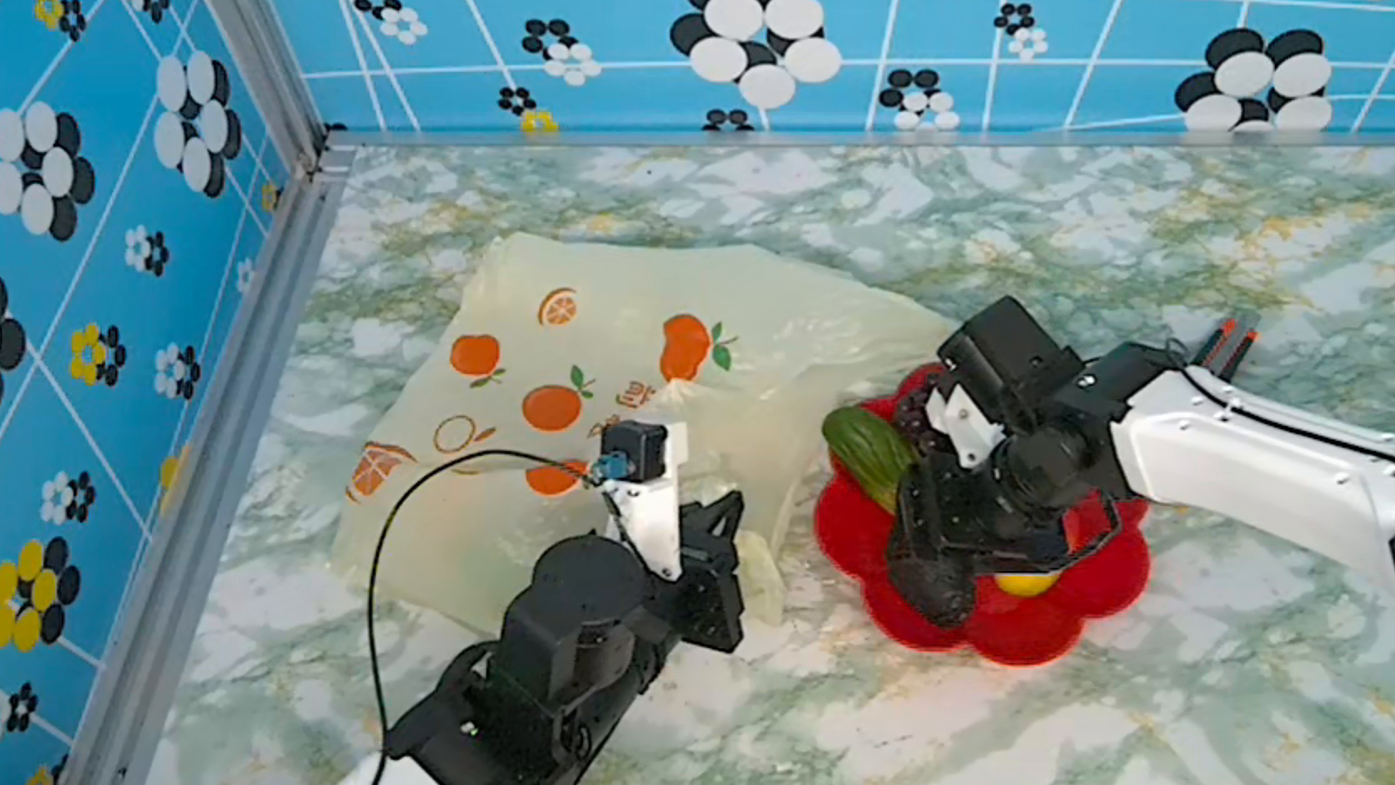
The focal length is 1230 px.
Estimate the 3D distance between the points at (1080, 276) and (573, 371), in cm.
46.2
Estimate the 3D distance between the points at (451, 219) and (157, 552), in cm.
37.5
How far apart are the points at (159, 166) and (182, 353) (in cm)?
16.3
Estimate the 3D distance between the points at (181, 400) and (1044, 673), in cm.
75.6
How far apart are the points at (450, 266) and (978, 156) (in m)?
0.519
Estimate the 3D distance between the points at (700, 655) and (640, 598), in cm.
30.1
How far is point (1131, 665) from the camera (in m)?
0.895
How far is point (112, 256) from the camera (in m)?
0.962
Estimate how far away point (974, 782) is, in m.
0.850
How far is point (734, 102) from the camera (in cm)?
125.0
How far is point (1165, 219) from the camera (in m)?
1.166
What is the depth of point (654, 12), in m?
1.165
